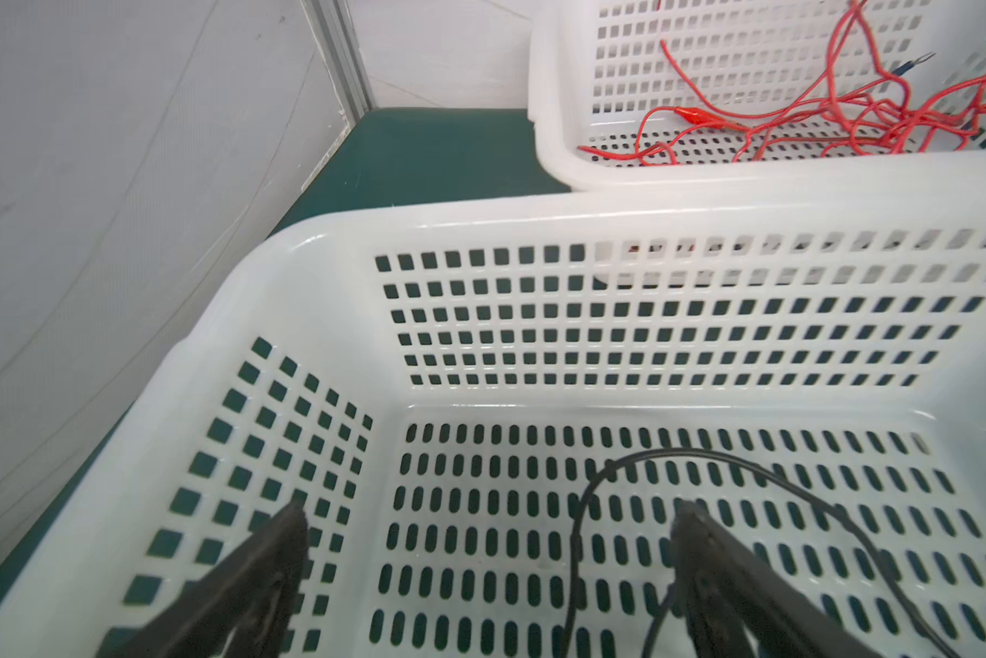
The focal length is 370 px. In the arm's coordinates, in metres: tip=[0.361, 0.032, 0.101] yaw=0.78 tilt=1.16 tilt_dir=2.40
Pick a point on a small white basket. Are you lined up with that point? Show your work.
Small white basket: at (747, 49)
Going straight down, the gripper lands at: (504, 575)
Offset right in the picture ≈ 0.224 m
Offset up in the picture ≈ 0.340 m
Picture right, in the arm's axes = (cos(yaw), sin(yaw)) = (cos(0.78), sin(0.78)) = (0.711, 0.703)
Picture up, in the arm's axes = (-sin(yaw), cos(yaw)) = (-0.703, 0.711)
Move = offset right · picture right + offset up · picture up = 0.224 · (0.711, 0.703) + 0.340 · (-0.703, 0.711) = (-0.080, 0.399) m
New position = tip + move = (0.361, 0.032) + (-0.080, 0.399) = (0.281, 0.431) m
Distance to move = √((-0.080)² + 0.399²) = 0.407 m
Lined up (within 0.02 m)? 0.407 ≥ 0.02, so no
